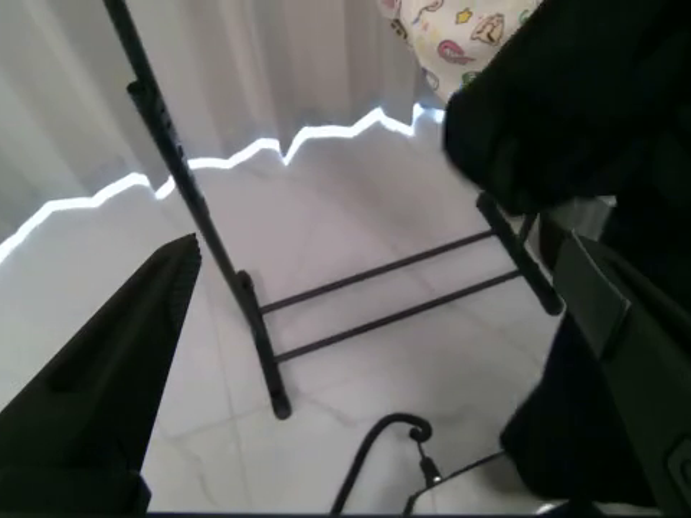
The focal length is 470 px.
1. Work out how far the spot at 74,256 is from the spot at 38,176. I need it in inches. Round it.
9 in
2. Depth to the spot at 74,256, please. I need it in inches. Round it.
50 in
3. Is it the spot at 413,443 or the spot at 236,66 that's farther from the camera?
the spot at 236,66
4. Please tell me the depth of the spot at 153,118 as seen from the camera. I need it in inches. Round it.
22 in
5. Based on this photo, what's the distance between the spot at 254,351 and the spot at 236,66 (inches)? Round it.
28 in
